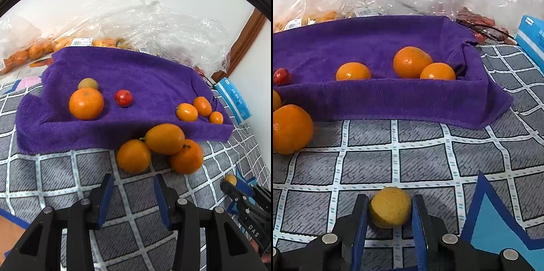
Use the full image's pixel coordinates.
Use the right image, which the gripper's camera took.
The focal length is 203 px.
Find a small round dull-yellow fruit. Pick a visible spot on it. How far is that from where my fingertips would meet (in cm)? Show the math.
Where the fingertips would meet: at (392, 205), depth ≈ 12.9 cm
Small round dull-yellow fruit: at (390, 207), depth ≈ 10.5 cm
Ahead = object depth - fingertip depth = 10.5 - 12.9 = -2.4 cm
Right of the fingertips ≈ -0.1 cm
Down from the fingertips ≈ -0.6 cm
Straight-line distance = √(ahead² + right² + down²) = √((-2.4)² + (-0.1)² + (-0.6)²) = 2.5 cm
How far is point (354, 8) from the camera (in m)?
0.300
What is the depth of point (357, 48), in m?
0.267
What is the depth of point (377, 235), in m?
0.118
